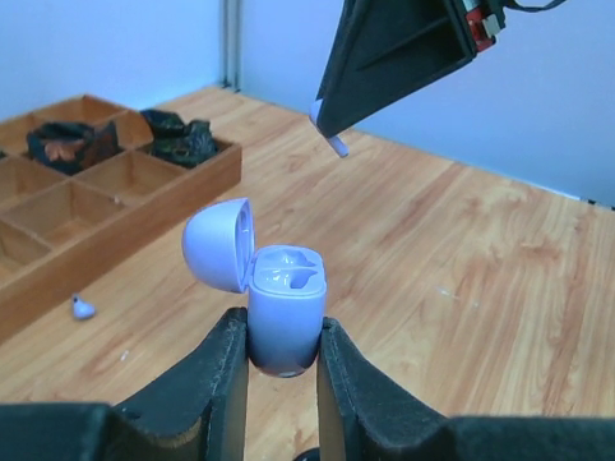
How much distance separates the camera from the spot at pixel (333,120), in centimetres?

About 26.3 cm

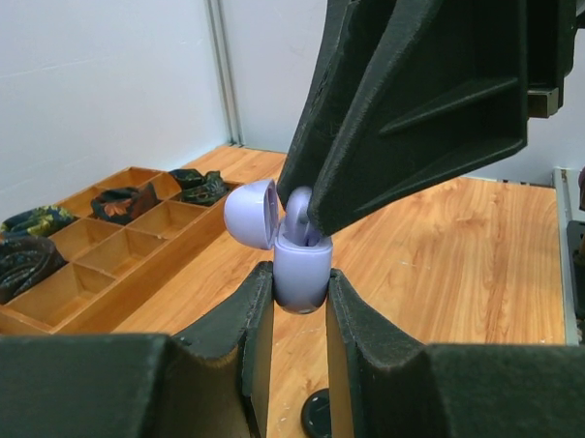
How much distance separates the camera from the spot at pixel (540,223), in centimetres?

About 53.2 cm

